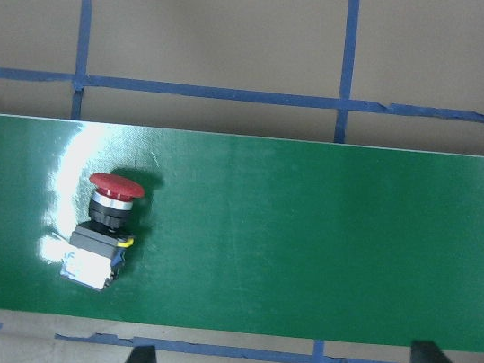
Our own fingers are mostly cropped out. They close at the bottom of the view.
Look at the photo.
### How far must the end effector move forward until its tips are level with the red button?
Approximately 14.5 cm

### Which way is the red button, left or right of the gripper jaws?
Left

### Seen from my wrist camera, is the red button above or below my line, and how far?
Up 5.2 cm

